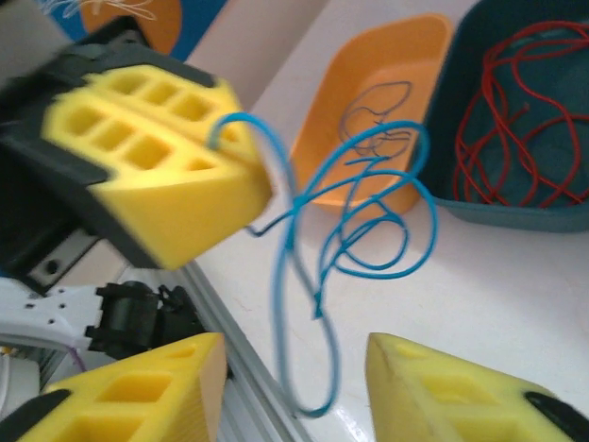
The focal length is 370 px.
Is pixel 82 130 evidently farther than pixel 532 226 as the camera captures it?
No

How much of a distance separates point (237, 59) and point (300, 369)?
576mm

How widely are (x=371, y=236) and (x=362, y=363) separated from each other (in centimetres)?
13.4

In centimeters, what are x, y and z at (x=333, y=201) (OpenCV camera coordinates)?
(4.1, -2.0, 38.7)

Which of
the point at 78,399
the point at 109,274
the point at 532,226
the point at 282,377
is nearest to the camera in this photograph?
the point at 78,399

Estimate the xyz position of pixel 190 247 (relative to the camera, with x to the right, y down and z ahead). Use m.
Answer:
(-0.029, 0.007, 0.102)

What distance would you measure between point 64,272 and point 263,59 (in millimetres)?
687

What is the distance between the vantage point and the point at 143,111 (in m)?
0.102

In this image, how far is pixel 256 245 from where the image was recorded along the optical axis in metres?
0.530

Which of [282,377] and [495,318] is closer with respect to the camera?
[495,318]

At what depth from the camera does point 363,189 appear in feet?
1.450

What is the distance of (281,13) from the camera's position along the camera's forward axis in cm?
71.9

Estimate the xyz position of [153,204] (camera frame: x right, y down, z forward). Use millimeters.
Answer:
(-35, -4, 91)

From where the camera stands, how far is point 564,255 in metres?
0.293

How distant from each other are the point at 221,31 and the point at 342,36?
0.737 ft

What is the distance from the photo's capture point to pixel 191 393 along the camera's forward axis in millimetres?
67

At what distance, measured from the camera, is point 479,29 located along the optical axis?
0.383m

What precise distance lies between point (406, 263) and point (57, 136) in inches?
13.25

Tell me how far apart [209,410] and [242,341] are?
407 mm

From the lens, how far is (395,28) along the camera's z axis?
0.442 m

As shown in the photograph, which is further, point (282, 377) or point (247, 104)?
point (247, 104)

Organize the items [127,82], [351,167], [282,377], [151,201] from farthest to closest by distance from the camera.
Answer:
[351,167] > [282,377] > [127,82] > [151,201]

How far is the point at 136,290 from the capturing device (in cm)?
44.3
